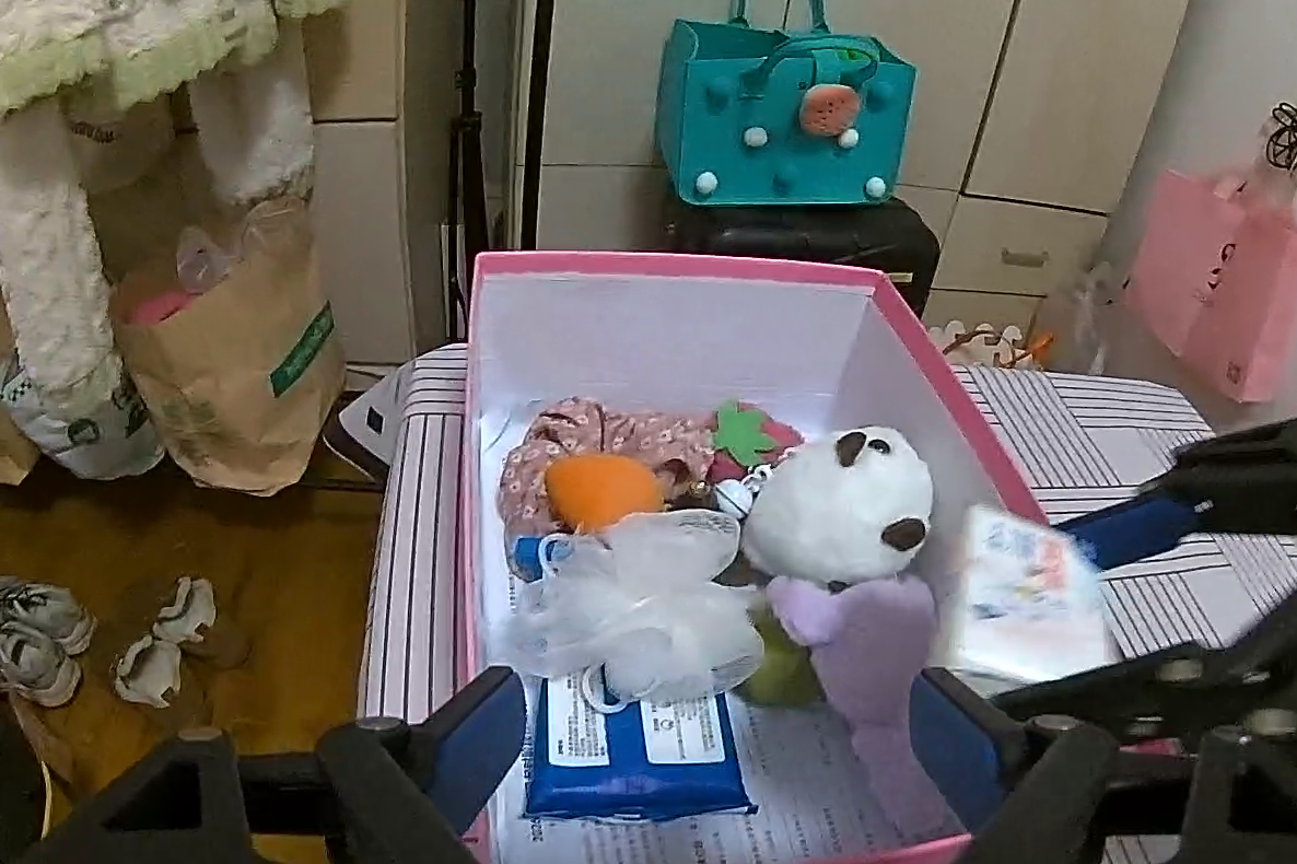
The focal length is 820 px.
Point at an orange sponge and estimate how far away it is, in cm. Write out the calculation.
Pixel: (593, 490)
Edge pixels: (549, 502), (654, 475)
Apparent size = sqrt((654 - 549)^2 + (502 - 475)^2) = 108 px
Actual size: about 4.6 cm
Distance = focal length * actual size / apparent size = 820 * 4.6 / 108 = 34.9 cm
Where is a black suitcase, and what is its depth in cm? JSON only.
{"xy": [885, 237], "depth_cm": 101.3}
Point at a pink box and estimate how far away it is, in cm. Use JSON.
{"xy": [824, 347], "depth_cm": 42.3}
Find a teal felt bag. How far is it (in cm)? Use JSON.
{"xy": [763, 115], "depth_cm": 88.8}
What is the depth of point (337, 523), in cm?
118.5
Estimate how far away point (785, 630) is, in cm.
31.0
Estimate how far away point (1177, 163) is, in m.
1.138
